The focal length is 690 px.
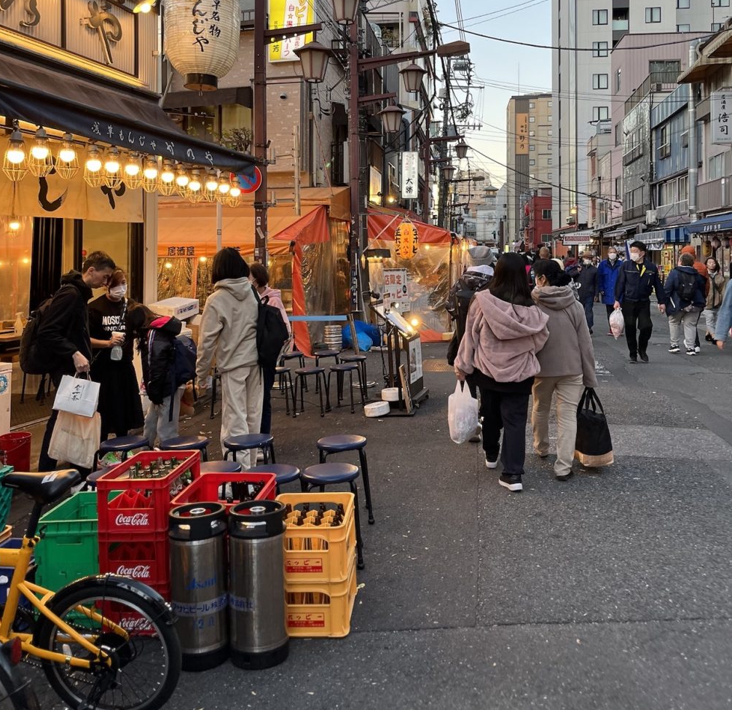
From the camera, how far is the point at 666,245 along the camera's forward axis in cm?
3685

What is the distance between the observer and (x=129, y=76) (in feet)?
31.4

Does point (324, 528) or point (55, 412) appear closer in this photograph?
point (324, 528)

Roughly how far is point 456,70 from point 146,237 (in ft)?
124

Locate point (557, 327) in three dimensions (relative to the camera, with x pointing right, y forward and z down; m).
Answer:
(1.66, 5.99, -0.24)

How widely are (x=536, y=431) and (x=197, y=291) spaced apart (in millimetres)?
10297

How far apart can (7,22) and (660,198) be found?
4131cm

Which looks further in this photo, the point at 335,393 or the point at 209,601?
the point at 335,393

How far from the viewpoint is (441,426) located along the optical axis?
853cm

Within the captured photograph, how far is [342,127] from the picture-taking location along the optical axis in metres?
22.5

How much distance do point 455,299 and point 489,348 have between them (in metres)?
3.14

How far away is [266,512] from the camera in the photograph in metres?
3.37

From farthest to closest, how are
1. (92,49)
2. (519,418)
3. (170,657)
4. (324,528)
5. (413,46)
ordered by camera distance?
(413,46)
(92,49)
(519,418)
(324,528)
(170,657)

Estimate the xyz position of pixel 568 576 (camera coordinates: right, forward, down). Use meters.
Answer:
(1.26, 4.28, 1.38)

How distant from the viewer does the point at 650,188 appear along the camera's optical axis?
4298cm

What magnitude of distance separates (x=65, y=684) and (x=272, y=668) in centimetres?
92

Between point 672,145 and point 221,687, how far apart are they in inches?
1624

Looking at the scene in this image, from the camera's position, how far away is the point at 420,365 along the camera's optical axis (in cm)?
1004

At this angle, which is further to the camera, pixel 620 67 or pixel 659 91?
pixel 620 67

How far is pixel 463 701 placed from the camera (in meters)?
3.05

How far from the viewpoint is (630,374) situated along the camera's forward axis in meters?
11.9

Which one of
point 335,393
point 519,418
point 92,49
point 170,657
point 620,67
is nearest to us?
point 170,657

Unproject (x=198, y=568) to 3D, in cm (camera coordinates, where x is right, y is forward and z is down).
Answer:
(-79, 324, 100)
